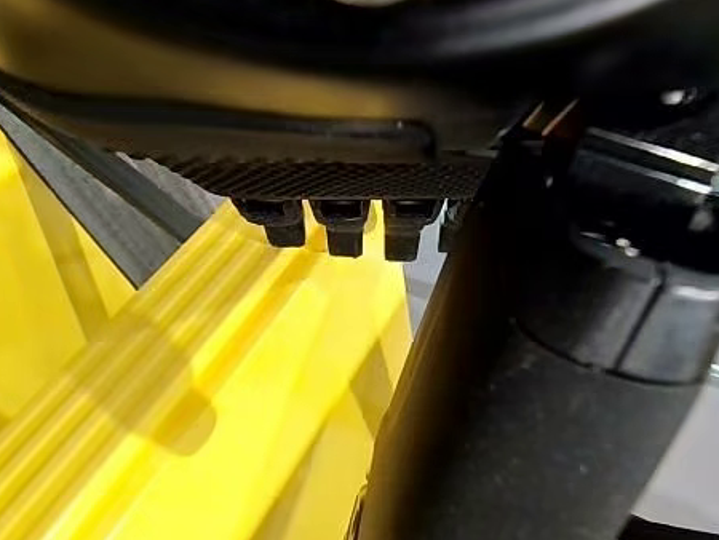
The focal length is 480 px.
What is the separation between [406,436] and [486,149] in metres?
0.043

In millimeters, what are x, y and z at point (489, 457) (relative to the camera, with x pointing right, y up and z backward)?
(18, -25, -64)

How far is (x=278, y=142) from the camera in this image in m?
0.063

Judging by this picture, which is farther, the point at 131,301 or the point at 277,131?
the point at 131,301

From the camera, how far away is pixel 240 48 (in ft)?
0.172

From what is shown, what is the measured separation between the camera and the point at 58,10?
0.051 meters

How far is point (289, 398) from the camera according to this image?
23.9cm

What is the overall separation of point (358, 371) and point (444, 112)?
0.808 feet

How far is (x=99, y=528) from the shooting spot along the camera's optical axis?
0.170m

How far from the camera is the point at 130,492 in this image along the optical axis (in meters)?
0.176

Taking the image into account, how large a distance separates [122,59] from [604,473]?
0.077 m

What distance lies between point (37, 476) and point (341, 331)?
141 millimetres

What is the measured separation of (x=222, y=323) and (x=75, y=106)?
0.148 metres

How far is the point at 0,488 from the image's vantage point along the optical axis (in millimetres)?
174

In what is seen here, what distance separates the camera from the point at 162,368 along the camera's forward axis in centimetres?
19.3

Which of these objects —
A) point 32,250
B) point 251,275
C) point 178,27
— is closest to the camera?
point 178,27

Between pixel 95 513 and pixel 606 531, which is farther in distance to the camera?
pixel 95 513

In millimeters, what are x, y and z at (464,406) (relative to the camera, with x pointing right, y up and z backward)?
(14, -18, -63)

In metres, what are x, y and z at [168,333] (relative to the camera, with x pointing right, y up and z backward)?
(-0.079, -0.026, -0.205)

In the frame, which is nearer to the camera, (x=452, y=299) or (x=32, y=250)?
(x=452, y=299)

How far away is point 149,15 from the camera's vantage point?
51 millimetres

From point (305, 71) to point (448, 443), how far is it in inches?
2.00

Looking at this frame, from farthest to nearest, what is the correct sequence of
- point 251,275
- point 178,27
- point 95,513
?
1. point 251,275
2. point 95,513
3. point 178,27
